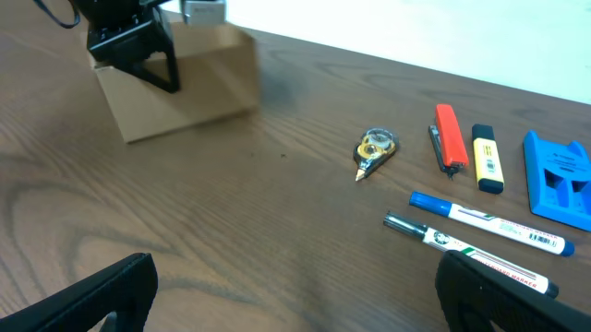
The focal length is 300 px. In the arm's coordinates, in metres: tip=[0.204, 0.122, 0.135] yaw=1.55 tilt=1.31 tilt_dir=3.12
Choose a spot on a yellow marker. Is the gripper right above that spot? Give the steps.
Yellow marker: pixel (489, 173)
Where the gripper would land: below the picture
Offset right in the picture: about 0.215 m
Offset up in the picture: about 0.195 m
Picture right, in the arm's axes = (cos(yaw), sin(yaw)) = (cos(1.55), sin(1.55)) = (0.021, 1.000)
Picture up, in the arm's axes = (-sin(yaw), cos(yaw)) = (-1.000, 0.021)
Move = offset right * picture right + offset up * picture up = 0.215 * (0.021, 1.000) + 0.195 * (-1.000, 0.021) = (-0.190, 0.219) m
Target = tip + move = (0.204, 0.122) + (-0.190, 0.219) = (0.014, 0.341) m
Distance to move = sqrt((-0.190)^2 + 0.219^2) = 0.290 m
Lined up (within 0.02 m)? 0.290 >= 0.02, so no
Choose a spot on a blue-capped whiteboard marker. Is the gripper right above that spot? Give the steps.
Blue-capped whiteboard marker: pixel (548, 243)
Where the gripper would land: below the picture
Offset right in the picture: about 0.227 m
Offset up in the picture: about 0.109 m
Picture right, in the arm's axes = (cos(yaw), sin(yaw)) = (cos(1.55), sin(1.55)) = (0.021, 1.000)
Picture up, in the arm's axes = (-sin(yaw), cos(yaw)) = (-1.000, 0.021)
Move = offset right * picture right + offset up * picture up = 0.227 * (0.021, 1.000) + 0.109 * (-1.000, 0.021) = (-0.104, 0.229) m
Target = tip + move = (0.204, 0.122) + (-0.104, 0.229) = (0.100, 0.351) m
Distance to move = sqrt((-0.104)^2 + 0.229^2) = 0.252 m
Lined up (within 0.02 m)? 0.252 >= 0.02, so no
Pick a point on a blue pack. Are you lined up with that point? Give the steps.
Blue pack: pixel (557, 161)
Where the gripper would land: below the picture
Offset right in the picture: about 0.287 m
Offset up in the picture: about 0.201 m
Picture right, in the arm's axes = (cos(yaw), sin(yaw)) = (cos(1.55), sin(1.55)) = (0.021, 1.000)
Picture up, in the arm's axes = (-sin(yaw), cos(yaw)) = (-1.000, 0.021)
Move = offset right * picture right + offset up * picture up = 0.287 * (0.021, 1.000) + 0.201 * (-1.000, 0.021) = (-0.195, 0.291) m
Target = tip + move = (0.204, 0.122) + (-0.195, 0.291) = (0.009, 0.413) m
Distance to move = sqrt((-0.195)^2 + 0.291^2) = 0.350 m
Lined up (within 0.02 m)? 0.350 >= 0.02, so no
